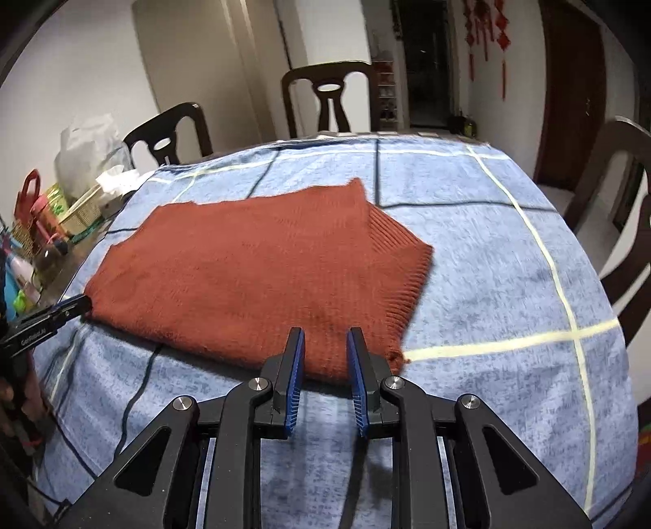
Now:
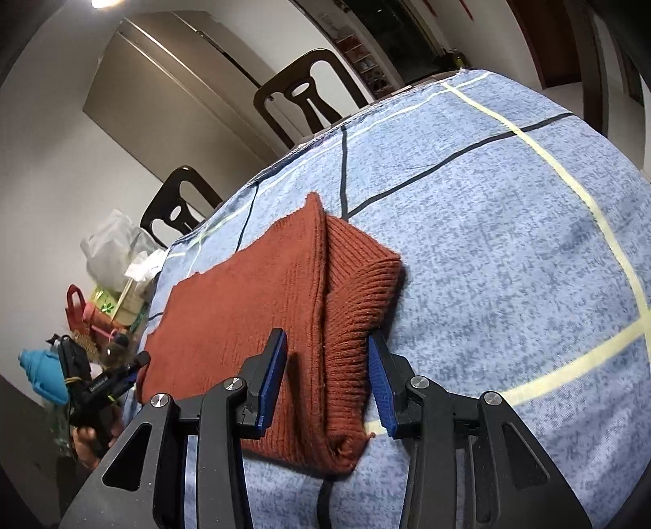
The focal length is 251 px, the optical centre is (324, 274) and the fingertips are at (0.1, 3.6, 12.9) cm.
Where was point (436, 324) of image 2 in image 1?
[455, 292]
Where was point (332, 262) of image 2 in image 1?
[373, 233]
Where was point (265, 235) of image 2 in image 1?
[298, 193]
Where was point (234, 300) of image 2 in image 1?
[251, 236]
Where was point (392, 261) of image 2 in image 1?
[430, 248]
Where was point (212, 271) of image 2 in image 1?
[218, 205]
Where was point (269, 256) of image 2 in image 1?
[304, 210]
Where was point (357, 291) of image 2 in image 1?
[407, 255]
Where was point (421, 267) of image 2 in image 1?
[445, 260]
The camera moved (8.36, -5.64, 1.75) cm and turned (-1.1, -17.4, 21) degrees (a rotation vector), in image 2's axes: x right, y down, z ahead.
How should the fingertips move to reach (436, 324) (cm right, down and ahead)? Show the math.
Match in image 1: (455, 292)
Lens distortion: too large to triangulate
Estimated depth ≈ 11.3 cm
Right of the camera ≈ 5.5 cm
Down from the camera ≈ 2.5 cm
Offset = (right, down, depth) − fingertips = (5.5, 2.5, 11.3) − (0.1, 3.6, 12.9) = (5.4, -1.1, -1.6) cm
Is that point where the fingertips would close? no
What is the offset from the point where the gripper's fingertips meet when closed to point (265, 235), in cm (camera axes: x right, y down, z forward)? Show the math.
Match in image 1: (298, 193)
Lens distortion: small
Corrected for the turn = (298, 193) rotated by (1.1, 17.4, -21) degrees = (345, 189)
Shift in x = 345 − 265 = 80 px
Pixels from centre = 345 − 324 = 21 px
Depth = (focal length × move right − pixels from centre × move ahead) ÷ shift = (251 × 8.36 − 21 × 1.75) ÷ 80 = (2098.36 − 36.75) ÷ 80 = 2061.61 ÷ 80 = 25.8 cm
Right of the camera ≈ -6.2 cm
Down from the camera ≈ -4.1 cm
Offset = (right, down, depth) − fingertips = (-6.2, -4.1, 25.8) − (0.1, 3.6, 12.9) = (-6.3, -7.7, 12.9) cm
Is that point where the fingertips would close? no
